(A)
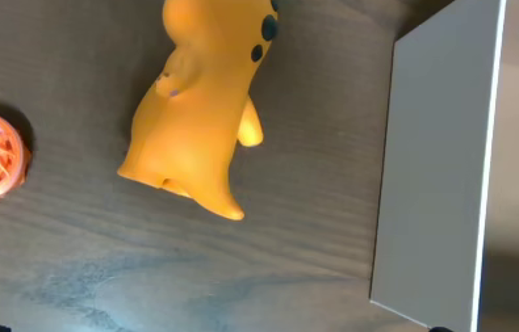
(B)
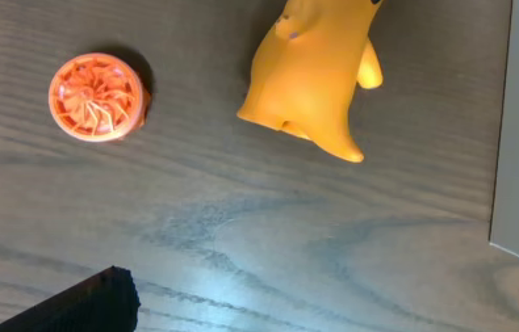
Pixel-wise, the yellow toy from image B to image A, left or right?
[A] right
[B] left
[B] left
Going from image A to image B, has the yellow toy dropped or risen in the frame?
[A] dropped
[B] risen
[B] risen
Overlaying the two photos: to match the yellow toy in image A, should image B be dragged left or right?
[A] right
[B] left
[B] left
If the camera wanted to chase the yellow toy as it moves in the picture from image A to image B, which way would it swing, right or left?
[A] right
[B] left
[A] right
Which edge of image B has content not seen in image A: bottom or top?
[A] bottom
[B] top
[A] bottom
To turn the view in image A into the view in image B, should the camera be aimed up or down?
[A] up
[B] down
[B] down
